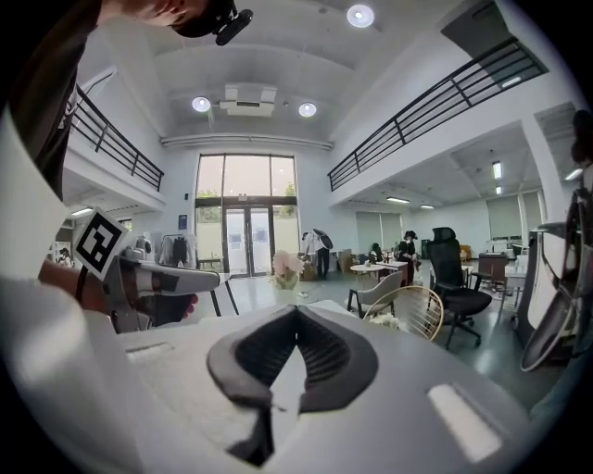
real distance pixel column 274, row 119 to pixel column 258, row 269:
5.54 m
viewer distance to pixel column 274, row 119:
4.33 m
pixel column 316, row 125 distance to camera:
4.74 m
distance from camera to pixel column 244, row 211:
4.55 m
